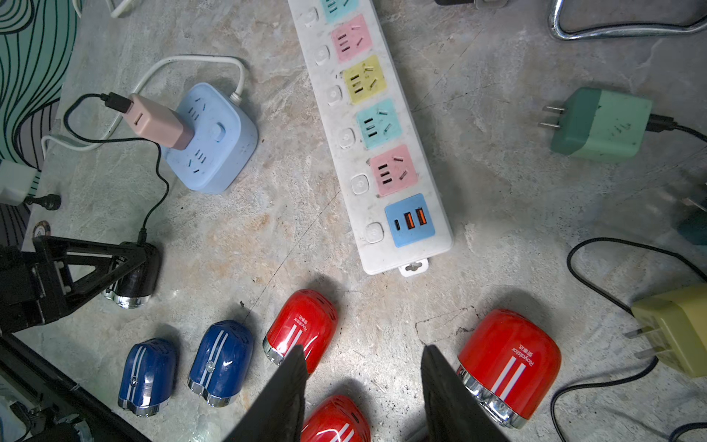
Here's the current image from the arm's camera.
What's the distance between the gripper's fingertips and the light blue socket cube at [218, 141]?
Answer:
About 258 millimeters.
How far does the pink adapter at [156, 122] sit from the gripper fingertips?
Answer:
Distance is 278 millimeters.
Current distance from fingertips to the white power strip at [375, 133]?
Answer:
approx 173 millimeters
